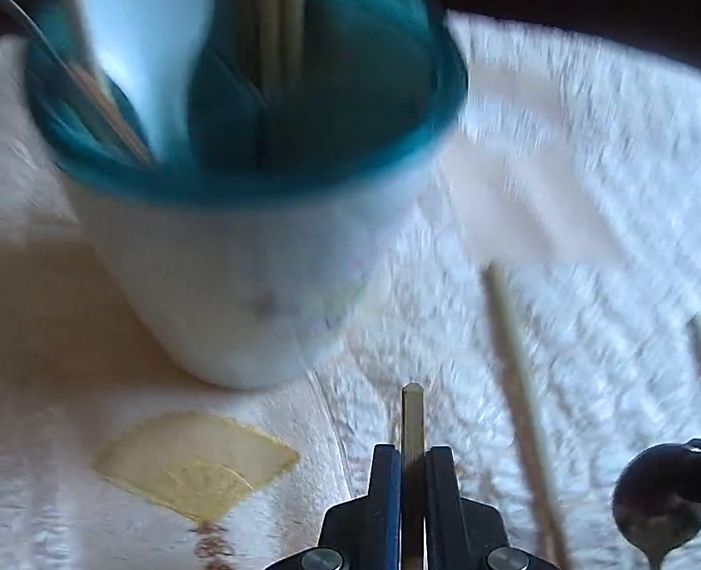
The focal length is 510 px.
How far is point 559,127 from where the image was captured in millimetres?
288

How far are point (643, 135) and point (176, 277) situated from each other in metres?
0.320

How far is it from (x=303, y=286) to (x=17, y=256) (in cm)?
15.6

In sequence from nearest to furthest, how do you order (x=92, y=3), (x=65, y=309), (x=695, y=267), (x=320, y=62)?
(x=92, y=3) < (x=320, y=62) < (x=65, y=309) < (x=695, y=267)

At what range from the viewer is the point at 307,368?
0.197 meters

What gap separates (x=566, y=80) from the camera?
0.292 metres

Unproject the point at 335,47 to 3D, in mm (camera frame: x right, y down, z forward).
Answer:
(-6, -71, 143)

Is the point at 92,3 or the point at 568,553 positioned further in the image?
the point at 568,553

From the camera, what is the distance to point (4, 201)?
0.680ft

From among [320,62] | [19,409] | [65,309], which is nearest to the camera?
[320,62]

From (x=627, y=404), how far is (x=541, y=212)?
113 millimetres

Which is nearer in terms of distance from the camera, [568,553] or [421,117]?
[421,117]

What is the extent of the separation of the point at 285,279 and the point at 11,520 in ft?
0.452

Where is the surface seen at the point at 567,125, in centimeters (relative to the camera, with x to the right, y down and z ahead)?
(13.1, -10.2, 29.0)

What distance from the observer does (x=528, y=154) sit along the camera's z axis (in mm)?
282

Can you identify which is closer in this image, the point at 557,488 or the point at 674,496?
the point at 674,496

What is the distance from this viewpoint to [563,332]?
0.227 metres

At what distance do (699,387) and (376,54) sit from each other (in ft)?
0.747

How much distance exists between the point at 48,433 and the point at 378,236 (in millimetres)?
144

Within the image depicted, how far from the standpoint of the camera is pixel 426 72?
131mm

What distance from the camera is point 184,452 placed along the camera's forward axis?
0.571 feet

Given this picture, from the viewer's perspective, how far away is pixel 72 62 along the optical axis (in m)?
0.108

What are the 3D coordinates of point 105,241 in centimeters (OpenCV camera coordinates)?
(-6.1, -1.2, 11.8)
